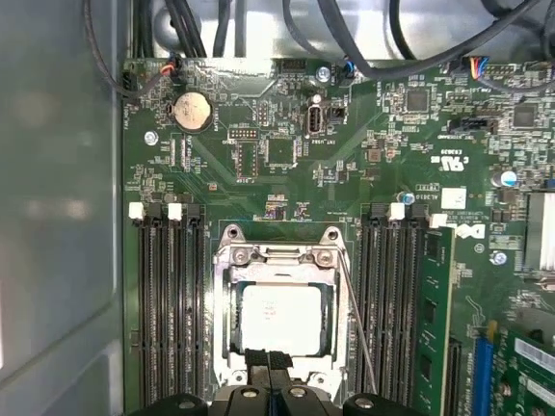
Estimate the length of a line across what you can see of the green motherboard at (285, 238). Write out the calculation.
Physical size: about 23.1 cm
Edge pixels: (124, 231), (538, 251)
Size in pixels = sqrt((538 - 124)^2 + (251 - 231)^2) = 414 px
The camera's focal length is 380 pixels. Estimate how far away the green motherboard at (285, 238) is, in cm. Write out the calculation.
Depth = focal length * physical size / size in pixels = 380 * 23.1 / 414 = 21.2 cm
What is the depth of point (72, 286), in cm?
16.8
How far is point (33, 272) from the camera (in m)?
0.137
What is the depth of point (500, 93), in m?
0.208
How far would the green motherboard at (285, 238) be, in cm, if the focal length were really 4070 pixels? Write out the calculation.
Depth = focal length * physical size / size in pixels = 4070 * 23.1 / 414 = 227.1 cm
